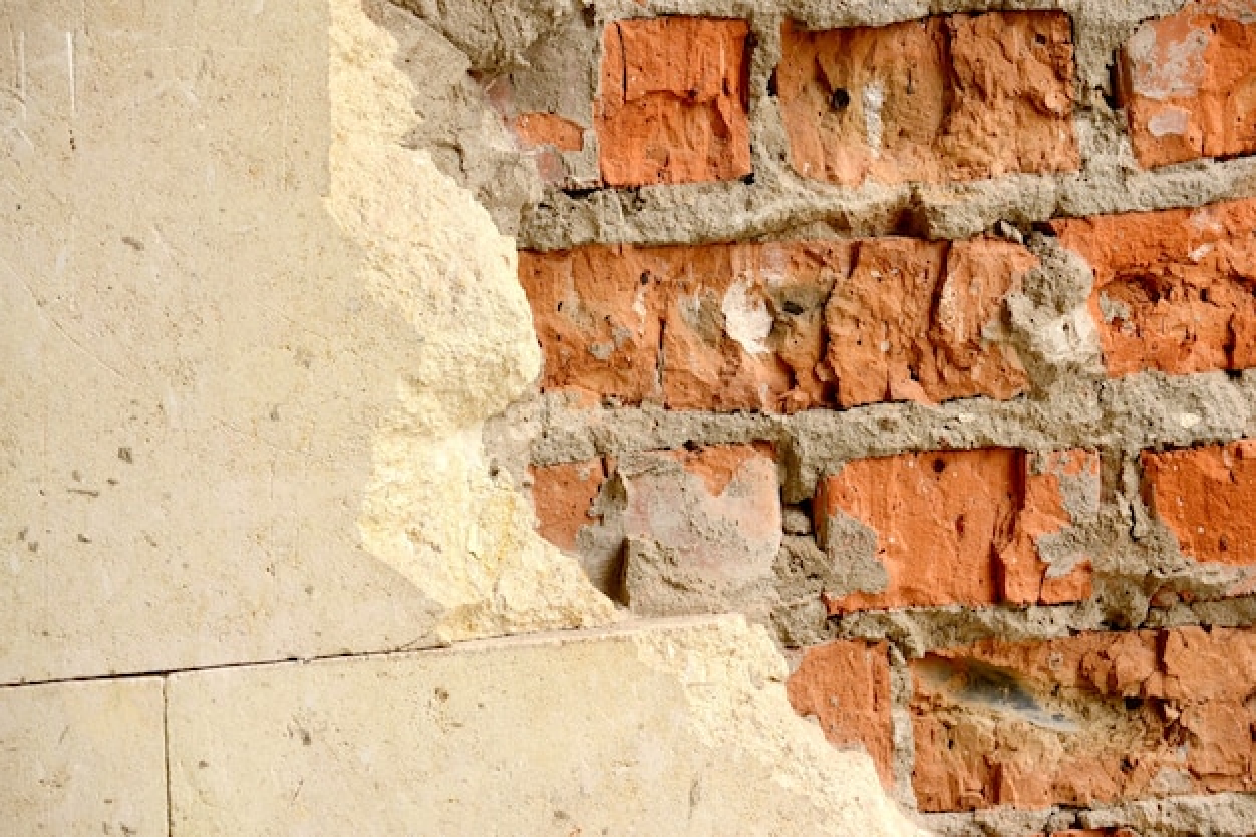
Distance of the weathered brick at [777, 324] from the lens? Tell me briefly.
The distance between the lens and the weathered brick at [777, 324] is 31.1 inches.

